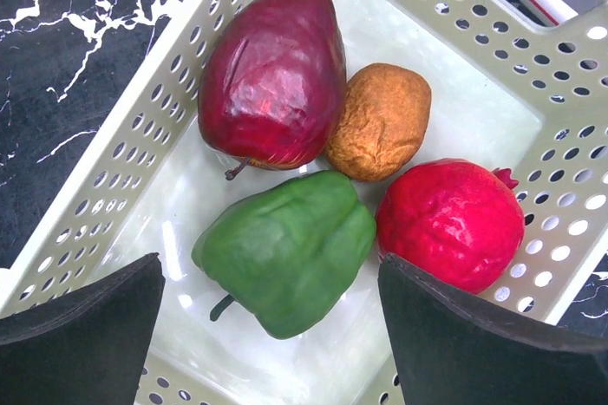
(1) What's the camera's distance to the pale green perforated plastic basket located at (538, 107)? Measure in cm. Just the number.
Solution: 23.8
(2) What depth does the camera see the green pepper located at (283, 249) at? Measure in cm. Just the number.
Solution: 16.9
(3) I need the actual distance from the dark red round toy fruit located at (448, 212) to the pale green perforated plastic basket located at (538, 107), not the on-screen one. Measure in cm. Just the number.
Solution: 12.6
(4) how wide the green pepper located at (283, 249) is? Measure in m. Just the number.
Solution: 0.086
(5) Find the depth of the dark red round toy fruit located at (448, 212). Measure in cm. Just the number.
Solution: 17.6
